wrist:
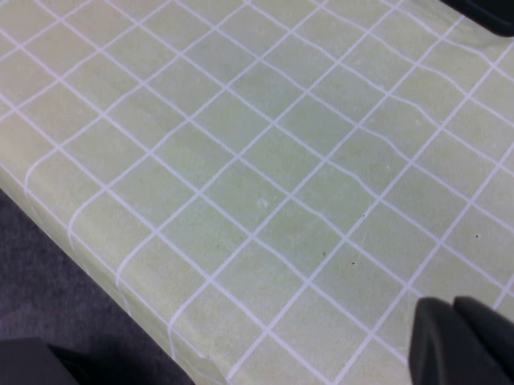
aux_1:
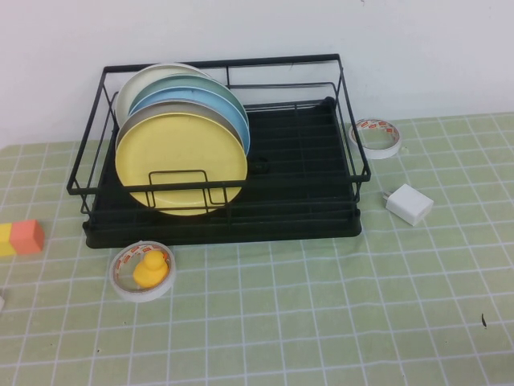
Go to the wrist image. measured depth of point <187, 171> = 34.1 centimeters
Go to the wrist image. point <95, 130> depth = 35.1 centimeters
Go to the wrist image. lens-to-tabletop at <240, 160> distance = 34.6 centimeters
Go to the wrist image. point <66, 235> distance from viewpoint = 32.9 centimeters
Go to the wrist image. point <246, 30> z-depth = 40.1 centimeters
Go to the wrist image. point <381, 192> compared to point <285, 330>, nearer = Point <285, 330>
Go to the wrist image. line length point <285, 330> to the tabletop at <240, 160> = 12.2 centimeters
